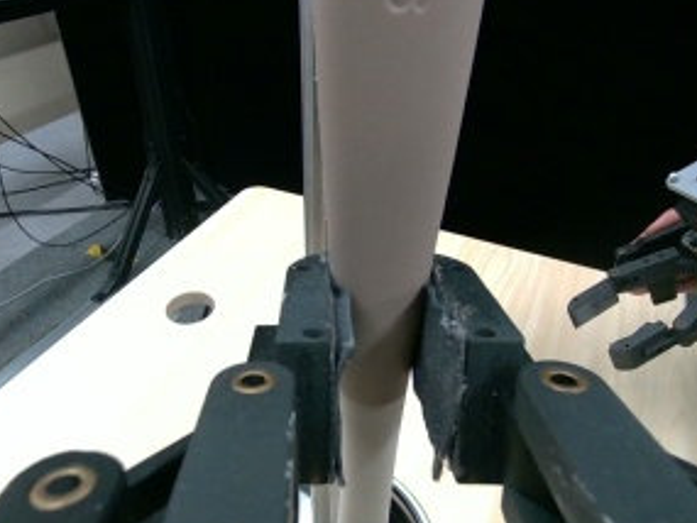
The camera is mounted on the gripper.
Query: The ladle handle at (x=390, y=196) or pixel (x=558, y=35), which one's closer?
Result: The ladle handle at (x=390, y=196)
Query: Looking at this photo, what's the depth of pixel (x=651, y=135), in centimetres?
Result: 97.6 cm
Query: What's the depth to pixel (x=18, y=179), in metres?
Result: 1.988 m
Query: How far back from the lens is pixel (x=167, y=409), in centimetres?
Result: 43.9 cm
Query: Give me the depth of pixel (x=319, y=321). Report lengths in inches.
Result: 3.2 in
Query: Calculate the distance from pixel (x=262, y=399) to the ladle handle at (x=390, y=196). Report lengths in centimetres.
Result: 3.3 cm
